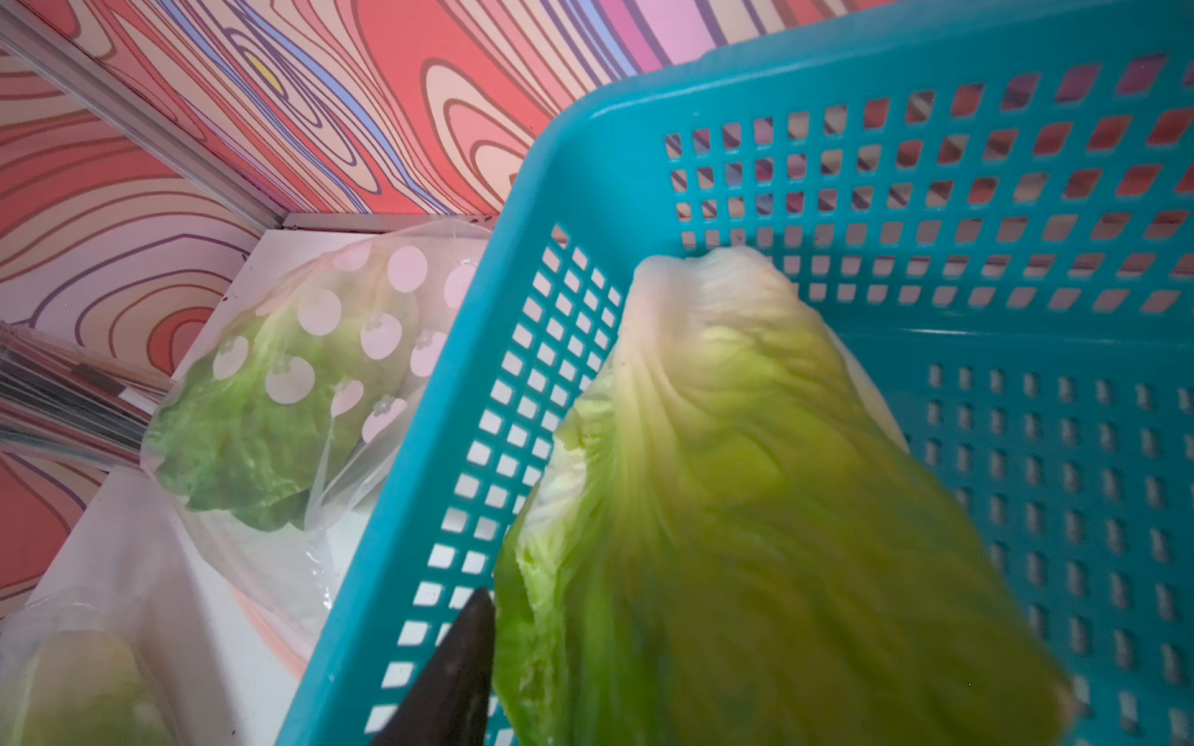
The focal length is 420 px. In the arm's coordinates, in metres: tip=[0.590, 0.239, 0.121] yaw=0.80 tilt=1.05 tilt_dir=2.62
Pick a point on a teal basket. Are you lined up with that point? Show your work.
Teal basket: pixel (947, 153)
Spot straight below the gripper: (673, 623)
Offset right in the image ≈ 0.117 m
Offset up in the image ≈ 0.119 m
Image right, in the arm's axes = (cos(yaw), sin(yaw)) = (cos(0.80), sin(0.80)) = (0.697, 0.717)
Image up, in the arm's axes = (-sin(yaw), cos(yaw)) = (-0.717, 0.697)
Move = offset right × image right + offset up × image up = 0.117 × (0.697, 0.717) + 0.119 × (-0.717, 0.697) = (-0.004, 0.167) m
Target = tip + move = (0.590, 0.239) + (-0.004, 0.167) = (0.586, 0.406) m
Length of the move = √((-0.004)² + 0.167²) = 0.167 m
Lined up (within 0.02 m)? 0.167 ≥ 0.02, so no
